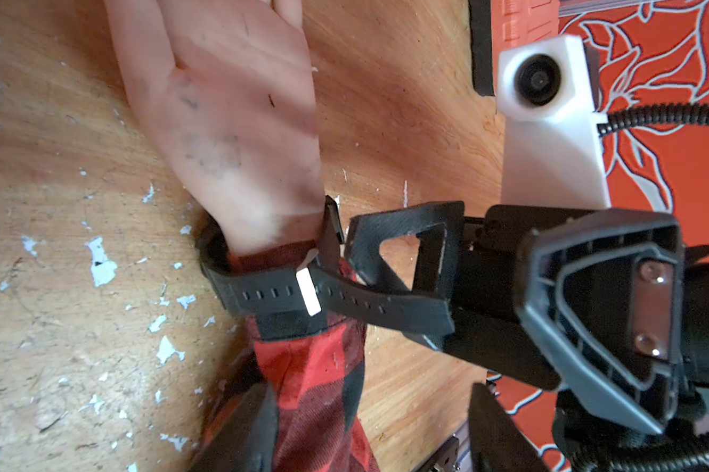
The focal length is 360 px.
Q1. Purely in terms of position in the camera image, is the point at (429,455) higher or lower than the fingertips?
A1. lower

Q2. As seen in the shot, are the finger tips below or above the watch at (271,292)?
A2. below

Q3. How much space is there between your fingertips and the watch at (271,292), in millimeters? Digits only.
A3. 76

